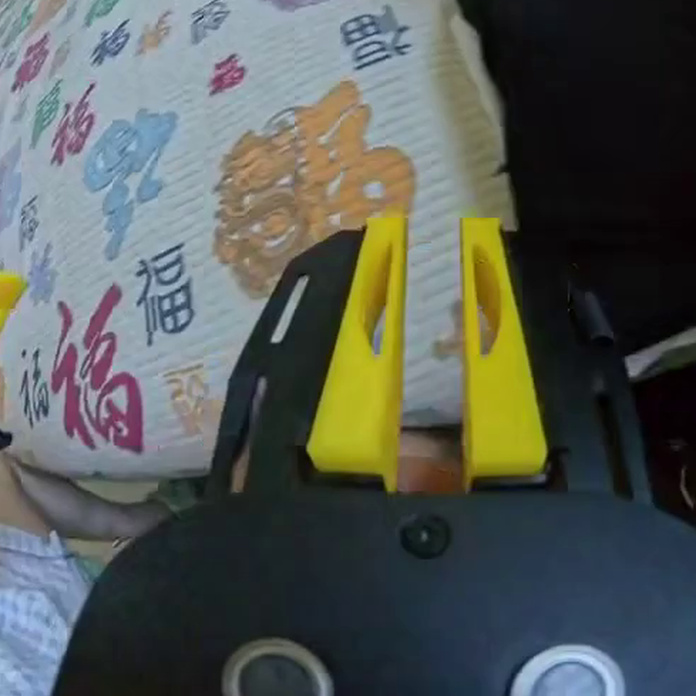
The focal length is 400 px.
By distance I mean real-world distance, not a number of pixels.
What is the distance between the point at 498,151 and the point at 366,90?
0.13 metres

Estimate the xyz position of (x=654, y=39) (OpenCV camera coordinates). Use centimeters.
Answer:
(20.2, -19.6, 15.8)

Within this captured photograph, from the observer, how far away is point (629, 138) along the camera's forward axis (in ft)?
0.60

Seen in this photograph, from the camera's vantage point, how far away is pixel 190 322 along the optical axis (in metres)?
0.37

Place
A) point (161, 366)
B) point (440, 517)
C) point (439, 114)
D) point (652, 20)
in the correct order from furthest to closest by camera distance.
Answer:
point (161, 366)
point (439, 114)
point (652, 20)
point (440, 517)

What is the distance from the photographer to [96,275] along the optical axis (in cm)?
42.9

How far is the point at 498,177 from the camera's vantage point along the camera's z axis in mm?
270

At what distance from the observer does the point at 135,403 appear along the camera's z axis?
1.337ft

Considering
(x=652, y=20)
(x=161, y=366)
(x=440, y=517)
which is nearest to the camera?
(x=440, y=517)

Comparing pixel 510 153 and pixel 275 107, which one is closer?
pixel 510 153

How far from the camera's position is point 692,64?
0.15 meters

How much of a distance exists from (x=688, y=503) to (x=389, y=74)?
0.43 metres

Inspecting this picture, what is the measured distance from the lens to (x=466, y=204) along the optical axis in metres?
0.28

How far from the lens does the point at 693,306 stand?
0.634ft

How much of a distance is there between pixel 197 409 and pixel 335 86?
323mm

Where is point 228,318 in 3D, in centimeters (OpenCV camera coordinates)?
(-10.6, -2.3, 35.7)

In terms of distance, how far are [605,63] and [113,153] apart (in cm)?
52.9

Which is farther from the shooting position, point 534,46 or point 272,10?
point 272,10

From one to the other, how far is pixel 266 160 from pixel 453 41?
8.07 inches

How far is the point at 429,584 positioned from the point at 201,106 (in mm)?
459

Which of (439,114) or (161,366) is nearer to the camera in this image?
(439,114)

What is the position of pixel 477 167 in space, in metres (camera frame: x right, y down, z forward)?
(0.098, -0.137, 0.275)

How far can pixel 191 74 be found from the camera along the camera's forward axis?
377 mm
